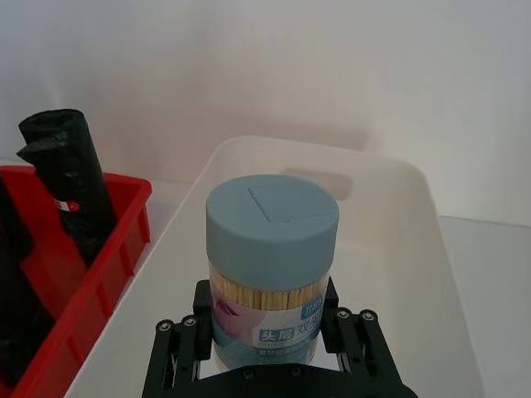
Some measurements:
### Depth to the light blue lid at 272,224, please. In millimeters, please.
Around 108 millimeters.

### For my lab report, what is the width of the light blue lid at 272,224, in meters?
0.041 meters wide.

